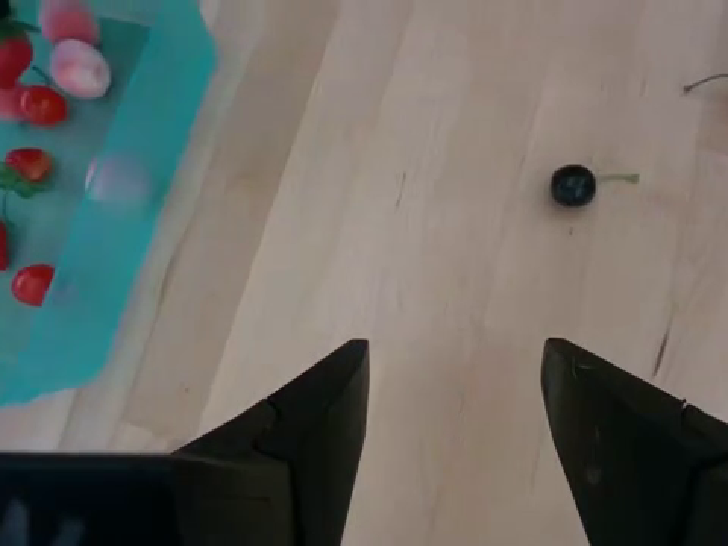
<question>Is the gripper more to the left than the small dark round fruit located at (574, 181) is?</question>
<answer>yep</answer>
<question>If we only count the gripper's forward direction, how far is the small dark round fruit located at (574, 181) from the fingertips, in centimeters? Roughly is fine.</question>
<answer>18 cm ahead.</answer>
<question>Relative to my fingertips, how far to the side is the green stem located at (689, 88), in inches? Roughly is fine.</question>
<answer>Maybe 7 in to the right.</answer>
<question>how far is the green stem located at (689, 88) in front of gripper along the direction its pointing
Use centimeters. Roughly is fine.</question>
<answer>Still 22 cm.</answer>
